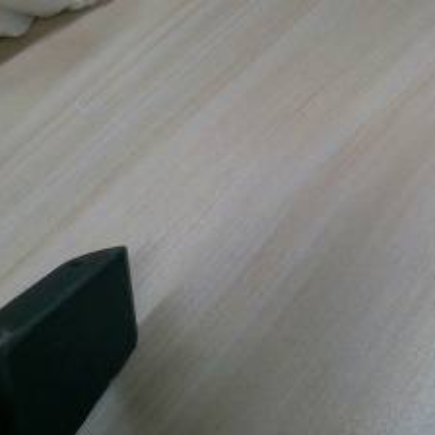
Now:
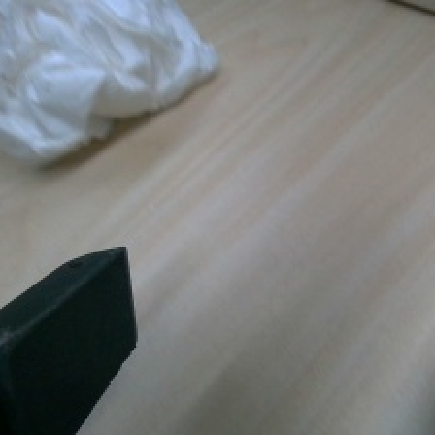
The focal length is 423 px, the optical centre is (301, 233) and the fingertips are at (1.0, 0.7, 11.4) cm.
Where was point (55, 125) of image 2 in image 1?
out of view
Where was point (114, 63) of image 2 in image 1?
out of view
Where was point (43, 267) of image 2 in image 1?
out of view
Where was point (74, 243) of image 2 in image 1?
out of view
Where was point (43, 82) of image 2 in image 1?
out of view
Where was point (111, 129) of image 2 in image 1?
[30, 27]
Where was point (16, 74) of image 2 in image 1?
out of view
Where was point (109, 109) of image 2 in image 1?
[22, 3]
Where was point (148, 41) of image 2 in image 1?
out of view
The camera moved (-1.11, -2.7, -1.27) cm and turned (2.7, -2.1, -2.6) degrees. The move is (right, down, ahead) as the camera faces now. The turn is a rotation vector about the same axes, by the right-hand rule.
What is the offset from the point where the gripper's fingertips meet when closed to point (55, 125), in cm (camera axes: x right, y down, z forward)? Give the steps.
Same point in image 1: out of view, so can't triangulate
Depth by eye ≈ 13.6 cm
Right of the camera = (x − centre x) × depth ÷ focal length = (55 − 301) × 13.6 ÷ 423 = -7.9 cm
Down from the camera = (y − centre y) × depth ÷ focal length = (125 − 233) × 13.6 ÷ 423 = -3.5 cm
From the fingertips = (right, down, depth) − fingertips = (-7.9, -3.5, 13.6) − (1.0, 0.7, 11.4) = (-8.9, -4.2, 2.2) cm
Between the fingers? no
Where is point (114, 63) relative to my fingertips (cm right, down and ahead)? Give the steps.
Same point in image 1: out of view, so can't triangulate
Depth by eye ≈ 13.7 cm
Right of the camera = (x − centre x) × depth ÷ focal length = (114 − 301) × 13.7 ÷ 423 = -6.1 cm
Down from the camera = (y − centre y) × depth ÷ focal length = (63 − 233) × 13.7 ÷ 423 = -5.5 cm
From the fingertips = (right, down, depth) − fingertips = (-6.1, -5.5, 13.7) − (1.0, 0.7, 11.4) = (-7.1, -6.2, 2.3) cm
Between the fingers? no
